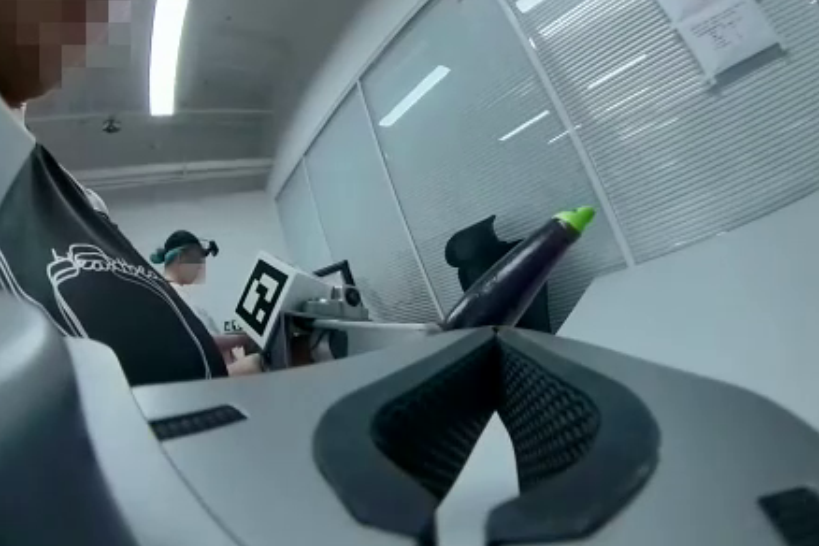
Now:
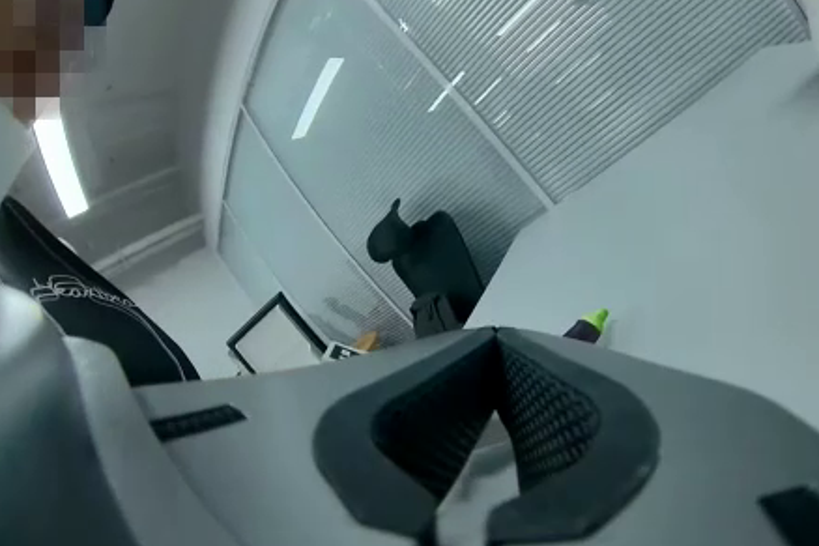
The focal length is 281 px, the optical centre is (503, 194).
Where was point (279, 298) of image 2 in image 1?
[341, 266]
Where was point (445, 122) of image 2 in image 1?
[557, 156]
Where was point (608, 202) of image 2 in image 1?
[700, 274]
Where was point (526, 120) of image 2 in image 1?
[633, 180]
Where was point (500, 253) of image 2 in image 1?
[573, 293]
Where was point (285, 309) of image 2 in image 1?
[342, 277]
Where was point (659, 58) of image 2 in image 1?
[762, 160]
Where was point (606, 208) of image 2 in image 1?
[698, 278]
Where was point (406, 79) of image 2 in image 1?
[533, 111]
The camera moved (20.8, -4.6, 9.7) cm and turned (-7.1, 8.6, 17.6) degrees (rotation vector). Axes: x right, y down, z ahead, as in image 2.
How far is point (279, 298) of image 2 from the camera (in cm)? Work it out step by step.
Match in image 1: (341, 266)
Lens distortion: too large to triangulate
Depth by eye ≈ 109.5 cm
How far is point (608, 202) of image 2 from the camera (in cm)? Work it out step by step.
Match in image 1: (700, 274)
Lens distortion: too large to triangulate
Depth by eye ≈ 66.5 cm
